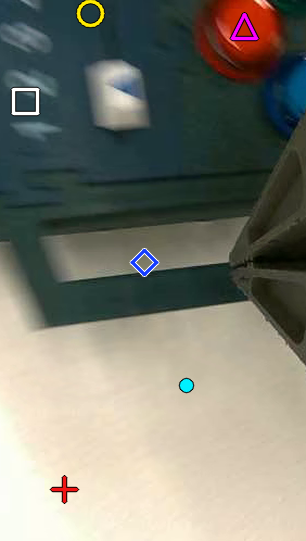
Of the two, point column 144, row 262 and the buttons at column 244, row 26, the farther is point column 144, row 262.
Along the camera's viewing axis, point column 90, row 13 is 17 cm out.
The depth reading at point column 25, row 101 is 16 cm.
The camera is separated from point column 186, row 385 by 26 cm.
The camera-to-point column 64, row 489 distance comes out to 25 cm.
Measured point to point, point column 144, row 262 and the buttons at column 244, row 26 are 12 cm apart.
